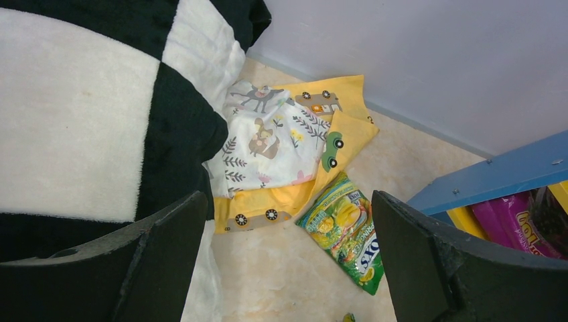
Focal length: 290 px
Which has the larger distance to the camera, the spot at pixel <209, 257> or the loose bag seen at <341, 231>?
The loose bag seen at <341, 231>.
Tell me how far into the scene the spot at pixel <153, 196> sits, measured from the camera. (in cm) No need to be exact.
24 cm.
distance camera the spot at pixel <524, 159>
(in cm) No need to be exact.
42 cm.
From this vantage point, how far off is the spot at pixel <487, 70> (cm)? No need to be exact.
56 cm.
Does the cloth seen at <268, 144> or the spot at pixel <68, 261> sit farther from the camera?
The cloth seen at <268, 144>.
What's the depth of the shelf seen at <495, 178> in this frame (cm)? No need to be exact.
41 cm.
